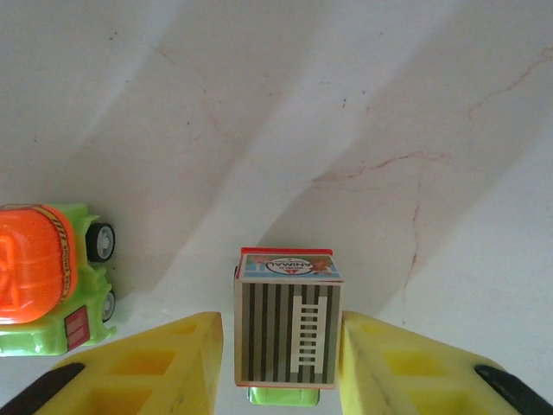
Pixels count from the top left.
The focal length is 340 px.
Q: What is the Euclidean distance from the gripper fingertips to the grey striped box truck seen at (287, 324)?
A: 1.5 cm
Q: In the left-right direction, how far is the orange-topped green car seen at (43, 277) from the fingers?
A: left by 5.9 cm
